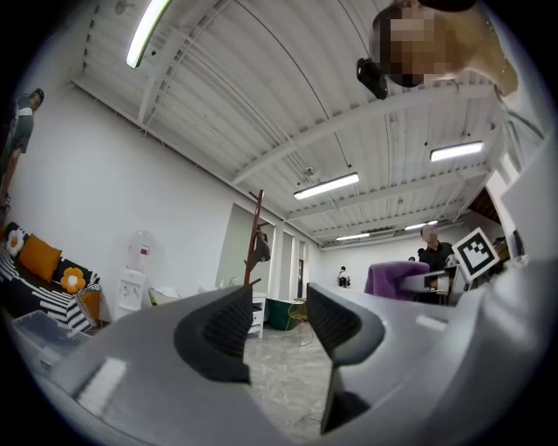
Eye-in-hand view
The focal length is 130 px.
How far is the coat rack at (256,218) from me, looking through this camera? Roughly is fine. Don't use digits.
eighty-nine centimetres
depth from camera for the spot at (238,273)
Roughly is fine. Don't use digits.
two hundred thirty centimetres
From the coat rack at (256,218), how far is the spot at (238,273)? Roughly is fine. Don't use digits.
one hundred eighty-four centimetres
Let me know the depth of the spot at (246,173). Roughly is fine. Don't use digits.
two hundred nine centimetres
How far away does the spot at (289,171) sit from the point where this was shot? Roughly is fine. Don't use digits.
two hundred twenty-three centimetres
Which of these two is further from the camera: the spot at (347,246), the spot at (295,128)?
the spot at (347,246)
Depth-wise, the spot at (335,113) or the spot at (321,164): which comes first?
the spot at (335,113)
